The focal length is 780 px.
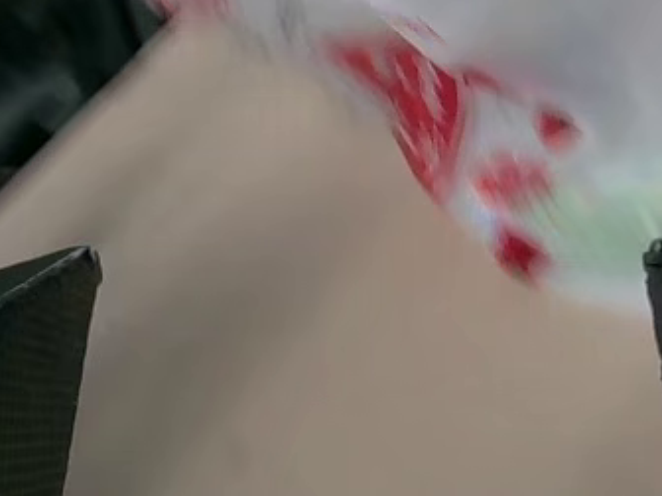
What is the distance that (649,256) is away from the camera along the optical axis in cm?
10.3

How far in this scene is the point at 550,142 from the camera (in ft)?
0.70

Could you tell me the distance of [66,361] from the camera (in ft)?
0.29

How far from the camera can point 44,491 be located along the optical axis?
7.9cm

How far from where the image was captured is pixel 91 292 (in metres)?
0.10

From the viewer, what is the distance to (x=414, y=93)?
0.23 m

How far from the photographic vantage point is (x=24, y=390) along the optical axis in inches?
2.93

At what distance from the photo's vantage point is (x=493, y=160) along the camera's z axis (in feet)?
0.76

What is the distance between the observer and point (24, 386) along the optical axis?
0.245 feet
